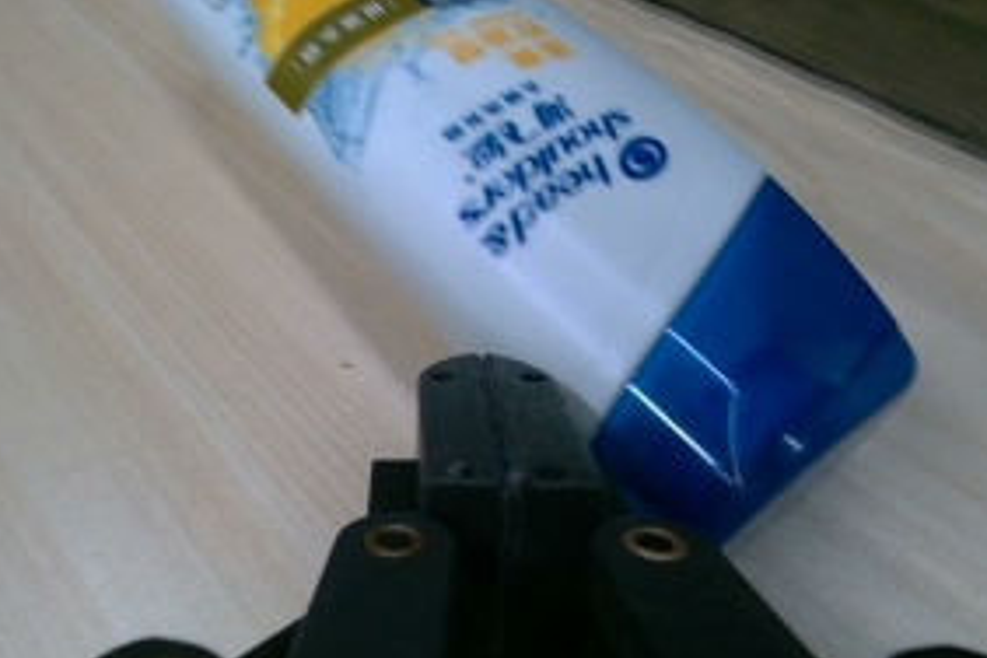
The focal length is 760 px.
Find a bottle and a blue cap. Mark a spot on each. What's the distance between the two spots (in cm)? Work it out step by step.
Bottle: pixel (603, 253), depth ≈ 10.9 cm
Blue cap: pixel (778, 358), depth ≈ 9.9 cm
Difference in the image plane ≈ 2.5 cm
Depth difference = 10.9 - 9.9 = 1.0 cm
Straight-line distance = √(difference in the image plane² + depth difference²) = √(2.5² + 1.0²) = 2.7 cm
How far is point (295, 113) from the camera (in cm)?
14.0
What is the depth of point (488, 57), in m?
0.126
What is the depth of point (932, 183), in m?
0.139
